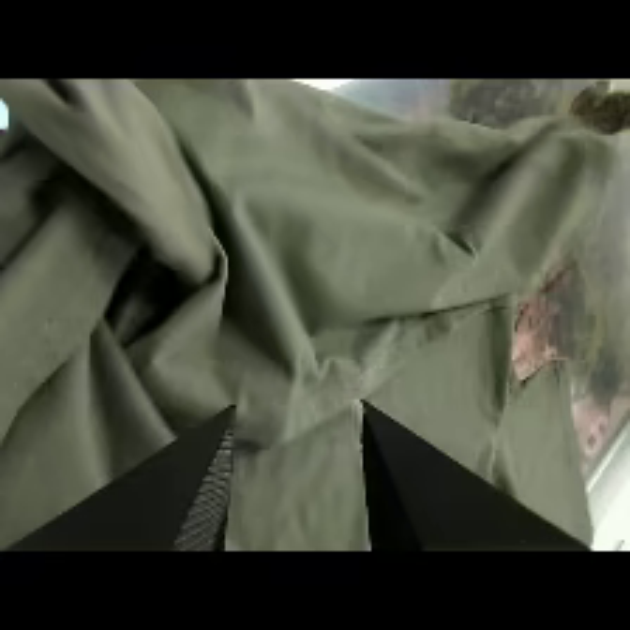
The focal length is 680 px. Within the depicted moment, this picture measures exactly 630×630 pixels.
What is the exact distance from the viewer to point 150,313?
32.8 cm

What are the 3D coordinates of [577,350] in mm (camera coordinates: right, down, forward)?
(265, 23, 630)

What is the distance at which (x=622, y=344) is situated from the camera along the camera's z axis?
689mm

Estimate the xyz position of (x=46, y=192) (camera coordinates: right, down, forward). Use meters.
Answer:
(-0.107, -0.057, 0.291)

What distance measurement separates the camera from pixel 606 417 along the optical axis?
2.194 feet

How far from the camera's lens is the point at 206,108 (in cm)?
35.4

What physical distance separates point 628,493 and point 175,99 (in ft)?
1.947

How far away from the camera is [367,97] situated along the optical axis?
1.462 ft

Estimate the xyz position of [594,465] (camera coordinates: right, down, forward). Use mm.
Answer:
(290, 135, 651)

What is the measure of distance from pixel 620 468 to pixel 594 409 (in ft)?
0.251

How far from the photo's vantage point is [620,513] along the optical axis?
2.195 ft

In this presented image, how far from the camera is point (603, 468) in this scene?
662mm

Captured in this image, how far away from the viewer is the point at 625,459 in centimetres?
68.4

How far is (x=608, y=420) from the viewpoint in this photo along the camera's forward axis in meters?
0.671
